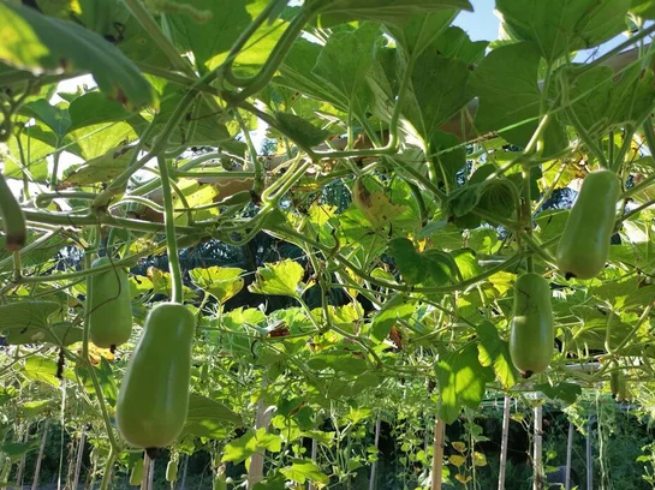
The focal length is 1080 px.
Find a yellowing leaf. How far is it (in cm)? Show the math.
Pixel: (279, 279)
Edges: (248, 287), (304, 273)
Span in the image = √((304 − 248)² + (287 − 273)²) = 58 px
Physical span ≈ 14.2 cm
Distance from the camera = focal length × physical span / span in the image = 1080 × 14.2 / 58 = 264.4 cm
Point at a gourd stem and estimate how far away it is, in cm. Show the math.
Pixel: (171, 232)
Edges: (161, 154), (178, 303)
Span in the image = √((178 − 161)² + (303 − 154)²) = 150 px
Physical span ≈ 18.7 cm
Distance from the camera = focal length × physical span / span in the image = 1080 × 18.7 / 150 = 134.6 cm
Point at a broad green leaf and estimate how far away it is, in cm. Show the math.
Pixel: (512, 96)
Edges: (495, 49), (549, 151)
Span in the image = √((549 − 495)² + (151 − 49)²) = 115 px
Physical span ≈ 18.1 cm
Distance from the camera = focal length × physical span / span in the image = 1080 × 18.1 / 115 = 170.0 cm
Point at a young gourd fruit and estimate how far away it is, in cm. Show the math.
Pixel: (158, 378)
Edges: (142, 447), (174, 303)
Span in the image = √((174 − 142)² + (447 − 303)²) = 148 px
Physical span ≈ 18.1 cm
Distance from the camera = focal length × physical span / span in the image = 1080 × 18.1 / 148 = 132.1 cm
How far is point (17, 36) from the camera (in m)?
1.08
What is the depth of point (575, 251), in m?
1.53
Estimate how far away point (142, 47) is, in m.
1.43
